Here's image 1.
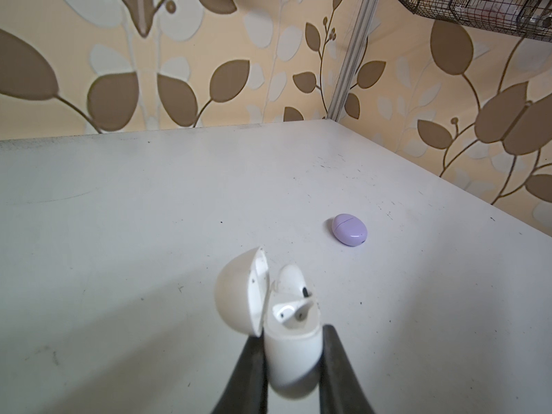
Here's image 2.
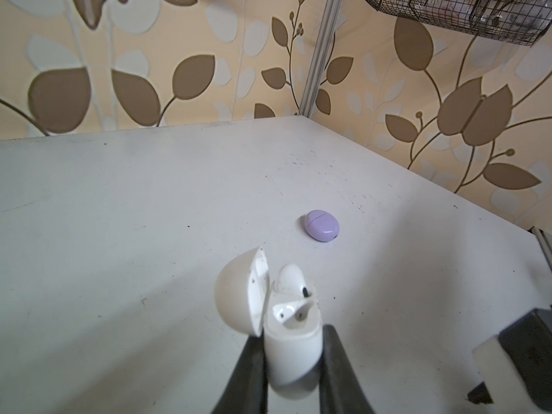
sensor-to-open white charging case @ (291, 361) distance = 7.3 centimeters.
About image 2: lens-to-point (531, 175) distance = 50.9 centimeters.
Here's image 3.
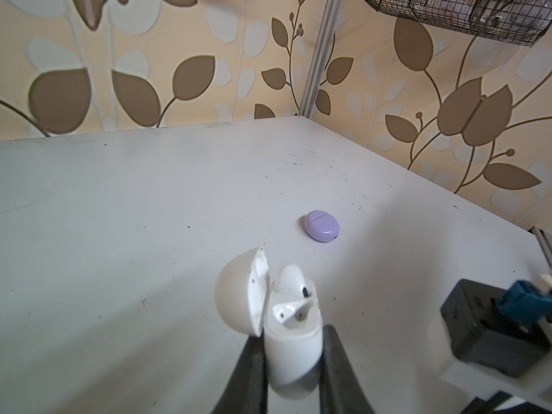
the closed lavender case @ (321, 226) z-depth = 30.4 centimeters.
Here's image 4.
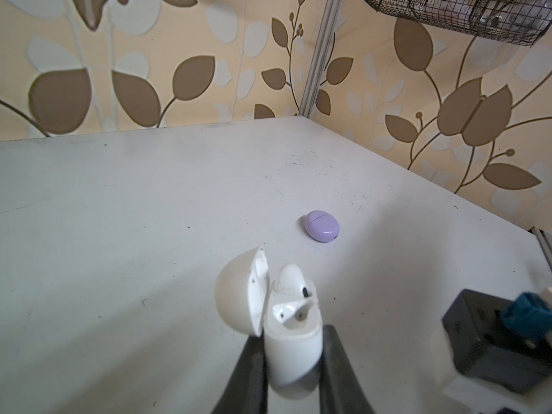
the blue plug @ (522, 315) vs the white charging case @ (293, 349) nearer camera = The white charging case.
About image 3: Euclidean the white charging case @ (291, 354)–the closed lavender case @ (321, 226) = 23.8 centimeters.
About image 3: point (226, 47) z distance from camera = 52.3 centimeters.
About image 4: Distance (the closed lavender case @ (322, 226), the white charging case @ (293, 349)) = 23.9 centimeters.
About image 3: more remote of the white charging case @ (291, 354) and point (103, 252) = Point (103, 252).
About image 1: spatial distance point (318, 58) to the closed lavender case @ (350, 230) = 56.4 centimeters.
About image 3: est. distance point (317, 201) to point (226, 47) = 39.3 centimeters.
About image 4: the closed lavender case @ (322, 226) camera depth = 30.4 centimeters.
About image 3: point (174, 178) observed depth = 34.8 centimeters.
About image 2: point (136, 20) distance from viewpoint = 39.3 centimeters.
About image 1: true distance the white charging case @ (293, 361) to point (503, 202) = 76.6 centimeters.
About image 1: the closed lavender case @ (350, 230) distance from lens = 29.8 centimeters.
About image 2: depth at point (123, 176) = 32.5 centimeters.
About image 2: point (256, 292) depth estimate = 8.8 centimeters.
